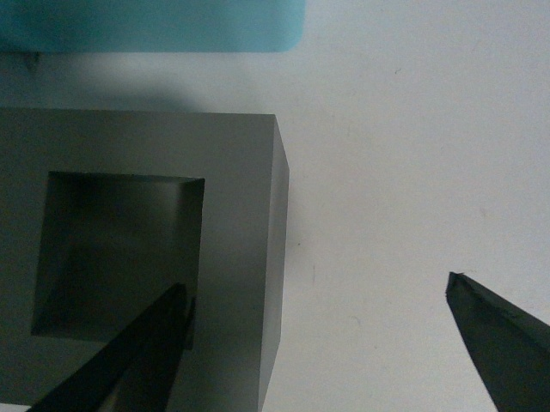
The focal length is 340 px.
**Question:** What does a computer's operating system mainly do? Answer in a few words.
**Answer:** Manages hardware and runs programs.

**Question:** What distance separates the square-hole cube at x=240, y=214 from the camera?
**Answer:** Around 4.1 inches.

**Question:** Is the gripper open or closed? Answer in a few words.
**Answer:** It is open.

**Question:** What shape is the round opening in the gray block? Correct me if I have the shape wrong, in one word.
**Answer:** Square

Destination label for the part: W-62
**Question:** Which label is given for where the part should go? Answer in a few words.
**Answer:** W-62

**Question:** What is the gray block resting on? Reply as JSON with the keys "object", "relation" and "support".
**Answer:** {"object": "gray block", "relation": "on", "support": "white surface"}

